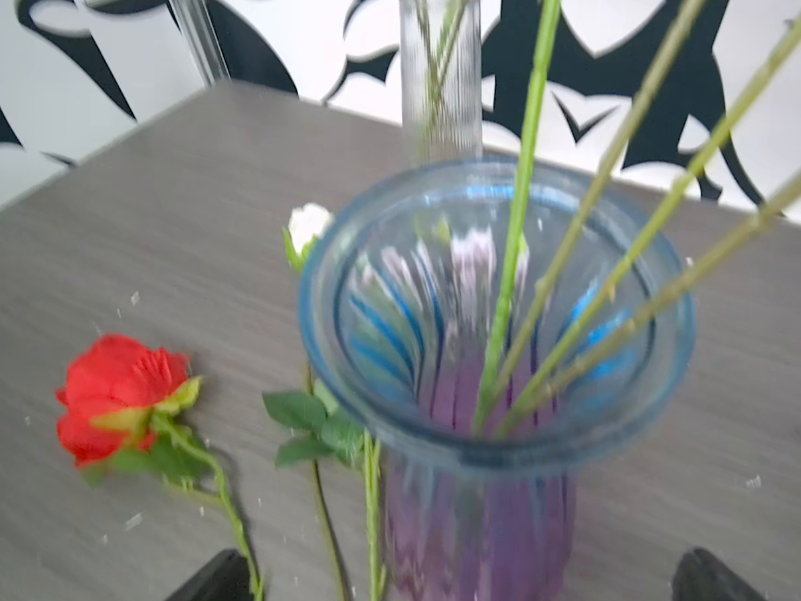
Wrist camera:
In the gripper's forward direction, the gap from the tips to the red rose at (124, 379) measures 19.4 cm.
Horizontally, the red rose at (124, 379) is offset from the gripper to the left.
